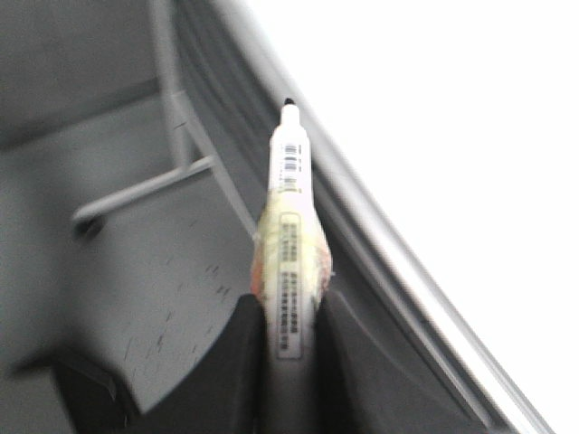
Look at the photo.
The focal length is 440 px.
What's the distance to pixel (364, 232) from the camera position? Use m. Roughly 0.338 meters
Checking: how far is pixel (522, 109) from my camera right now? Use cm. Roughly 25.6 centimeters
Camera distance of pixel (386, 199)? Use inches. Roughly 12.6 inches
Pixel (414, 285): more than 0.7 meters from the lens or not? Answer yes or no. No
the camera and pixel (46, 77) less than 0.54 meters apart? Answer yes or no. No
